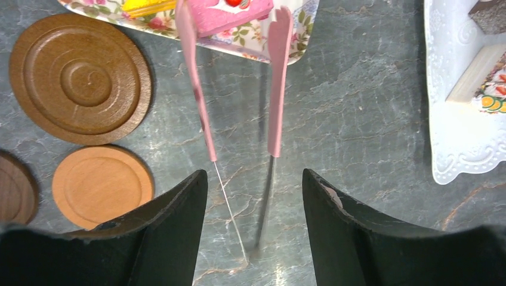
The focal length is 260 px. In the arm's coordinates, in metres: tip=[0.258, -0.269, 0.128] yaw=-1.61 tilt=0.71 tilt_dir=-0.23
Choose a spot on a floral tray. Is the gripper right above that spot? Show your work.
Floral tray: pixel (241, 41)
Going straight down, the gripper lands at: (236, 140)
Error right in the image ~ 0.005 m
Error up in the image ~ 0.095 m
Image right, in the arm's axes = (cos(yaw), sin(yaw)) = (cos(-1.61), sin(-1.61)) = (-0.039, -0.999)
Image up, in the arm's axes = (-sin(yaw), cos(yaw)) = (0.999, -0.039)
Move = error right * image right + error up * image up = 0.005 * (-0.039, -0.999) + 0.095 * (0.999, -0.039) = (0.095, -0.009) m
Target = tip + move = (0.258, -0.269) + (0.095, -0.009) = (0.353, -0.278) m
Length of the move = sqrt(0.095**2 + (-0.009)**2) = 0.095 m
Lined up (within 0.02 m)? 0.095 >= 0.02, so no
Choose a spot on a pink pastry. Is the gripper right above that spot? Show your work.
Pink pastry: pixel (218, 17)
Going straight down, the gripper lands at: (236, 140)
Error right in the image ~ -0.015 m
Error up in the image ~ 0.107 m
Image right, in the arm's axes = (cos(yaw), sin(yaw)) = (cos(-1.61), sin(-1.61)) = (-0.039, -0.999)
Image up, in the arm's axes = (-sin(yaw), cos(yaw)) = (0.999, -0.039)
Move = error right * image right + error up * image up = -0.015 * (-0.039, -0.999) + 0.107 * (0.999, -0.039) = (0.107, 0.011) m
Target = tip + move = (0.258, -0.269) + (0.107, 0.011) = (0.365, -0.258) m
Length of the move = sqrt(0.107**2 + 0.011**2) = 0.108 m
Lined up (within 0.02 m)? 0.108 >= 0.02, so no
